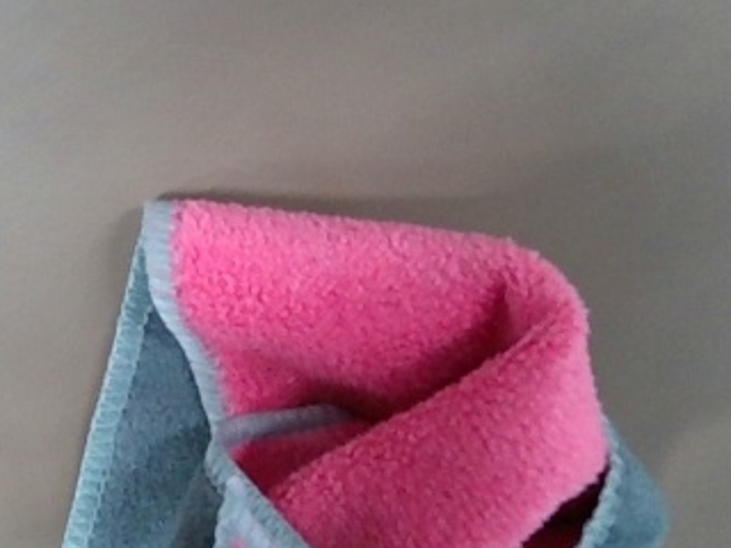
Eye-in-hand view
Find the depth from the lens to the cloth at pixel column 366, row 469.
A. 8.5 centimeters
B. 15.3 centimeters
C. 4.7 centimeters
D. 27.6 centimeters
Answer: B
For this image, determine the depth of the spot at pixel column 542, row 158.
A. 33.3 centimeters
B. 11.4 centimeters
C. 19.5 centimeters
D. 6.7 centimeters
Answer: C
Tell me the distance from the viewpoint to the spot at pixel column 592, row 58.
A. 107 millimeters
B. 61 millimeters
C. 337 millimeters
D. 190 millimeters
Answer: D
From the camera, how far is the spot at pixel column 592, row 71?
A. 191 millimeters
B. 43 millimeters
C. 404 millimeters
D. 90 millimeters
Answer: A
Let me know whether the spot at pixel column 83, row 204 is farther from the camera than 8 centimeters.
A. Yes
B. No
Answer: A
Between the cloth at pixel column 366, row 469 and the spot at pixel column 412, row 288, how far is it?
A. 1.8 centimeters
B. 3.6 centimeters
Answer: B
